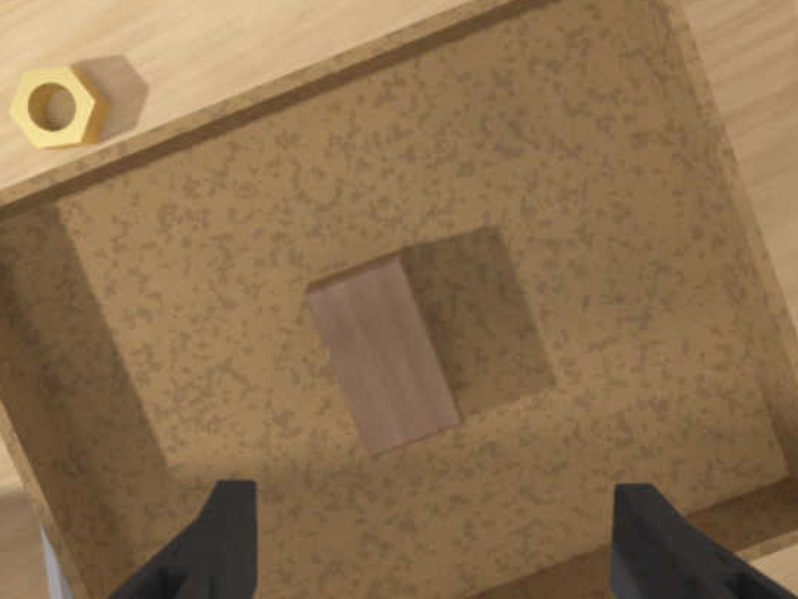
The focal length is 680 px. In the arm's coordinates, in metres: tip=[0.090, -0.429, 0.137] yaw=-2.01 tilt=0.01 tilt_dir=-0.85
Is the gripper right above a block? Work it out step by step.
Block: at (382, 353)
Where the gripper would land: (410, 385)
Error right in the image ≈ -0.008 m
Error up in the image ≈ 0.010 m
Image right, in the arm's axes = (cos(yaw), sin(yaw)) = (cos(-2.01), sin(-2.01)) = (-0.425, -0.905)
Image up, in the arm's axes = (-sin(yaw), cos(yaw)) = (0.905, -0.425)
Move = error right × image right + error up × image up = -0.008 × (-0.425, -0.905) + 0.010 × (0.905, -0.425) = (0.012, 0.003) m
New position = tip + move = (0.090, -0.429) + (0.012, 0.003) = (0.102, -0.426) m
Distance to move = √(0.012² + 0.003²) = 0.012 m
Lined up (within 0.02 m)? 0.012 < 0.02, so yes
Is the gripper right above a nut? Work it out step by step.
Nut: at (38, 101)
Where the gripper would land: (410, 385)
Error right in the image ≈ -0.129 m
Error up in the image ≈ 0.093 m
Image right, in the arm's axes = (cos(yaw), sin(yaw)) = (cos(-2.01), sin(-2.01)) = (-0.425, -0.905)
Image up, in the arm's axes = (-sin(yaw), cos(yaw)) = (0.905, -0.425)
Move = error right × image right + error up × image up = -0.129 × (-0.425, -0.905) + 0.093 × (0.905, -0.425) = (0.139, 0.077) m
New position = tip + move = (0.090, -0.429) + (0.139, 0.077) = (0.229, -0.352) m
Distance to move = √(0.139² + 0.077²) = 0.159 m
Lined up (within 0.02 m)? 0.159 ≥ 0.02, so no
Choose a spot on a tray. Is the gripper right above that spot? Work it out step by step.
Tray: at (517, 262)
Where the gripper would land: (410, 385)
Error right in the image ≈ 0.040 m
Error up in the image ≈ 0.037 m
Image right, in the arm's axes = (cos(yaw), sin(yaw)) = (cos(-2.01), sin(-2.01)) = (-0.425, -0.905)
Image up, in the arm's axes = (-sin(yaw), cos(yaw)) = (0.905, -0.425)
Move = error right × image right + error up × image up = 0.040 × (-0.425, -0.905) + 0.037 × (0.905, -0.425) = (0.016, -0.052) m
New position = tip + move = (0.090, -0.429) + (0.016, -0.052) = (0.106, -0.481) m
Distance to move = √(0.016² + (-0.052)²) = 0.054 m
Lined up (within 0.02 m)? 0.054 ≥ 0.02, so no
